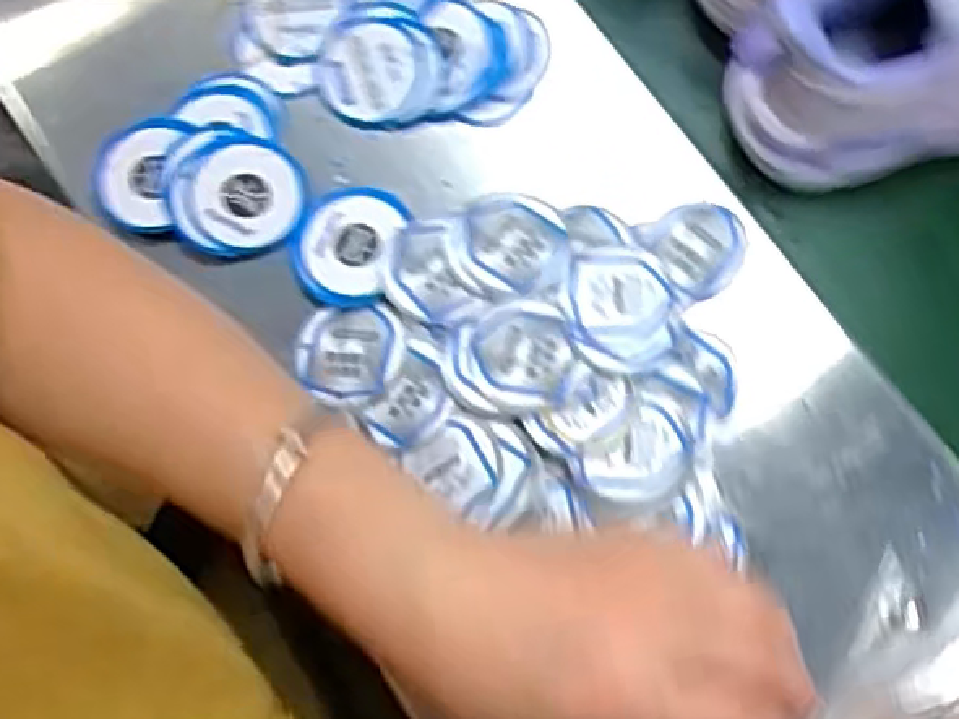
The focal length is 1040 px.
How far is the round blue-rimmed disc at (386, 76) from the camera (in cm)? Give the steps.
Endpoints: (313, 68), (443, 68)
Actual size ≈ 5.9 cm
Size in pixels = 443 − 313 = 130 px
Depth = focal length × actual size ÷ size in pixels = 1040 × 5.9 ÷ 130 = 47.2 cm
